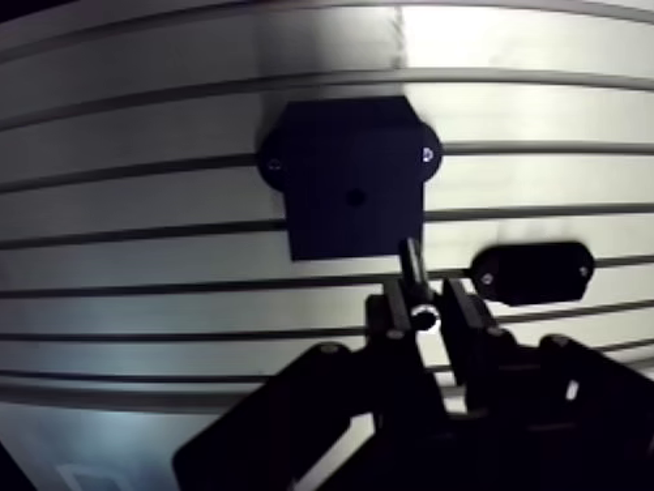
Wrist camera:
### Verify: width of the block > 67 mm? Return a boolean.
True

### Please determine how far apart the block at (x=351, y=176) and the bolt at (x=413, y=268) are. (Unit: millimetres) Roughly is fine.
83

### What depth does the camera see the holder at? (Unit: millimetres) Roughly is fine.
351

### Calculate the distance from the holder at (x=530, y=272) to the desk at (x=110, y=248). (Unit: millimetres) Roughly is fine.
317

